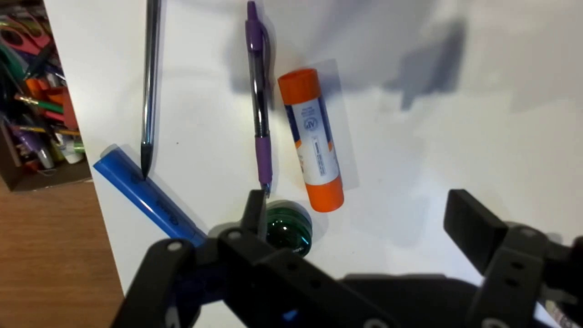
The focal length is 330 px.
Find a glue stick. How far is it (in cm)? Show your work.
Location: (315, 140)
Opposite edges: (294, 145), (331, 136)
Span in pixels = √((331 − 294)² + (145 − 136)²) = 38 px
True span ≈ 2.7 cm
Distance from the camera = focal length × true span ÷ span in pixels = 330 × 2.7 ÷ 38 = 23.4 cm
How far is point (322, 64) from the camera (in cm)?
24.4
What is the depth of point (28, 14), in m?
0.436
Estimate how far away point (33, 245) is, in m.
1.210
